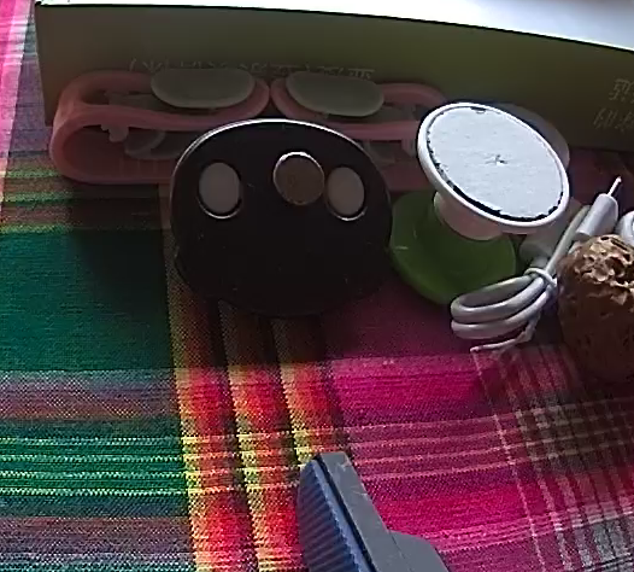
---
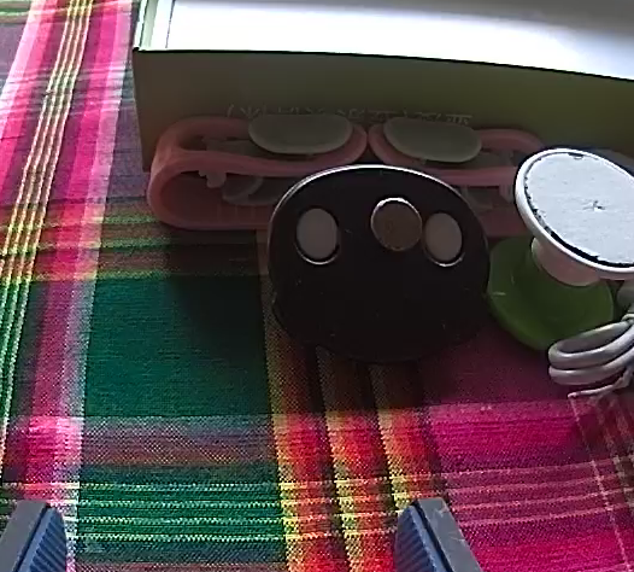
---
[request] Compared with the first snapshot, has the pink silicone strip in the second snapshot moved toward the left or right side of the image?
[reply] right
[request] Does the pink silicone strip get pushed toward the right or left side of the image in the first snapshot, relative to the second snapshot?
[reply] left
